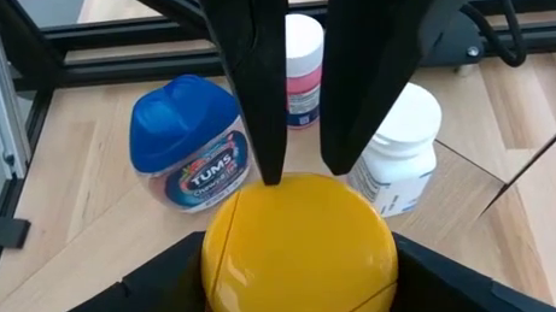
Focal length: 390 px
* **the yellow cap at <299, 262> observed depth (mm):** 85
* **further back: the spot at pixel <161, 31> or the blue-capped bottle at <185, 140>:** spot at pixel <161, 31>
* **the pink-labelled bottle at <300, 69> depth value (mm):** 254
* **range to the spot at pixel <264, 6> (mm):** 67
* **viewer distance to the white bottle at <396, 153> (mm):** 200
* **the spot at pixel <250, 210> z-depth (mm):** 92
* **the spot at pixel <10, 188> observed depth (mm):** 352
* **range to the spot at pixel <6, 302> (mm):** 252
